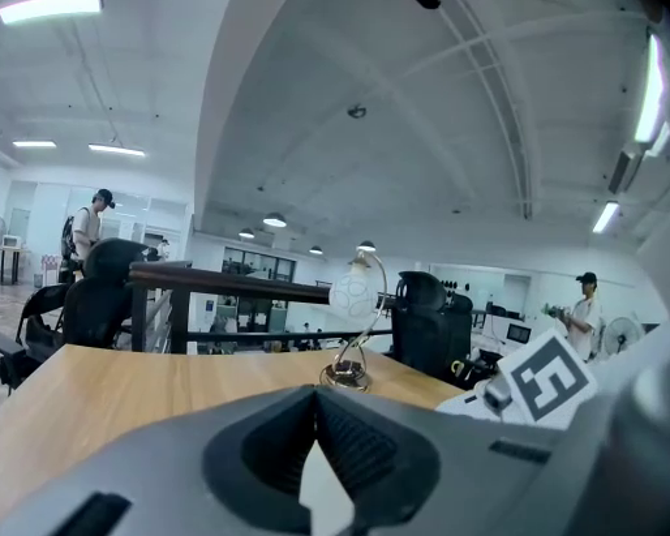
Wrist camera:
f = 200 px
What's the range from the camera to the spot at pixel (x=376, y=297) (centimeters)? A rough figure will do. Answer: 51cm
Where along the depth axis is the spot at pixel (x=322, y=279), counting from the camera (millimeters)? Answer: 6936mm
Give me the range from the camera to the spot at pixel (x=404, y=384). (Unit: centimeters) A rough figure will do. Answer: 60cm
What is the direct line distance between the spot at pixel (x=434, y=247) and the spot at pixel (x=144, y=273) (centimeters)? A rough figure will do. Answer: 599cm
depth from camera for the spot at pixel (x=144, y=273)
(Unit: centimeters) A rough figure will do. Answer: 45cm
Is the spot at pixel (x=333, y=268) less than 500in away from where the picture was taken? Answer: Yes
